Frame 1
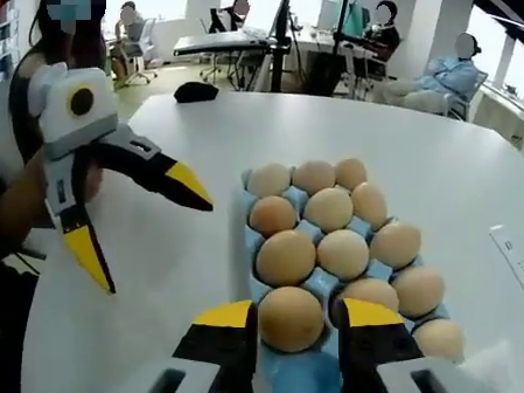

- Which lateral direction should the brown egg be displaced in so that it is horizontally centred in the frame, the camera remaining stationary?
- Left
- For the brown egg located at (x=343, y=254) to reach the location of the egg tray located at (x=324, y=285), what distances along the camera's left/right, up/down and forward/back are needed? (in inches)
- 0.6 inches left / 0.8 inches down / 0.4 inches back
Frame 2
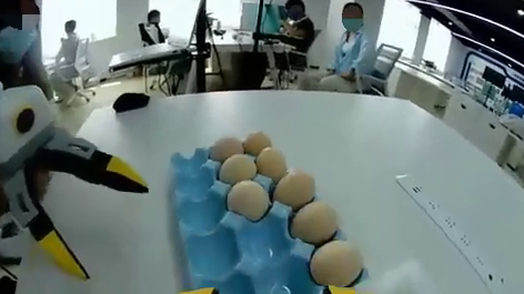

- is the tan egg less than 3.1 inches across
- Yes
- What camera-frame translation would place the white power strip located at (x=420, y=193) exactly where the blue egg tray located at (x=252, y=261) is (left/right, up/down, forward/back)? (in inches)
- 10.5 inches left / 1.7 inches down / 6.2 inches back
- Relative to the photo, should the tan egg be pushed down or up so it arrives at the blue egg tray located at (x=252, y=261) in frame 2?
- Down
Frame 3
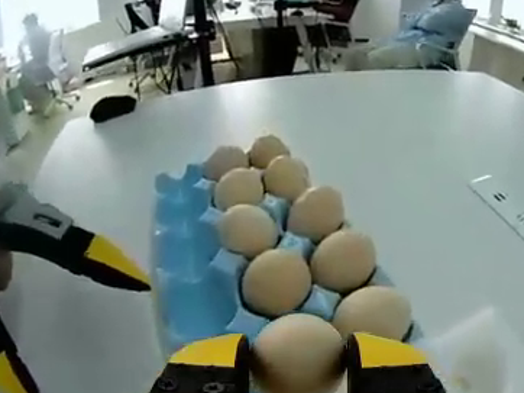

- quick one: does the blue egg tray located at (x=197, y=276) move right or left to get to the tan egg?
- Right
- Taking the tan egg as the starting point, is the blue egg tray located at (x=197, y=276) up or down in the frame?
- Down
